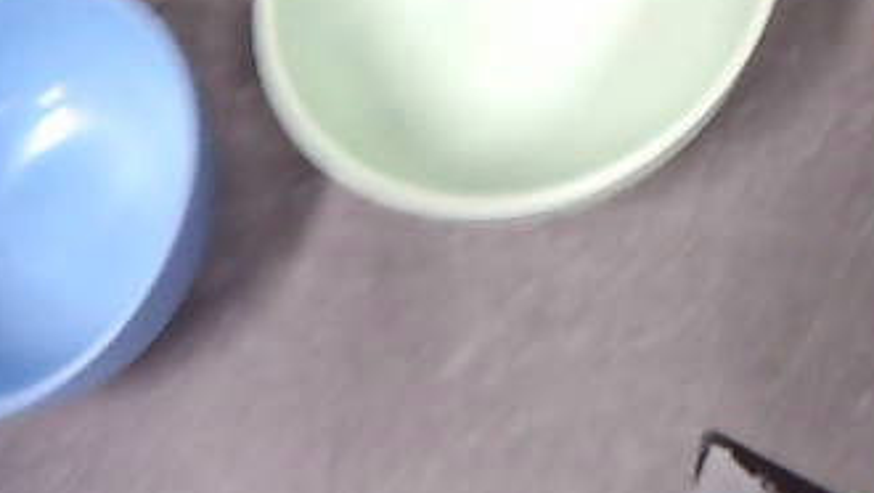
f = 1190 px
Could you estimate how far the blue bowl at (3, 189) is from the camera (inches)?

15.9 inches.

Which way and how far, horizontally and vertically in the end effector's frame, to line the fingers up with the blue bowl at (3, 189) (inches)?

3.9 inches to the left / 2.4 inches down.

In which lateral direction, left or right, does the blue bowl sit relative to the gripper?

Left.

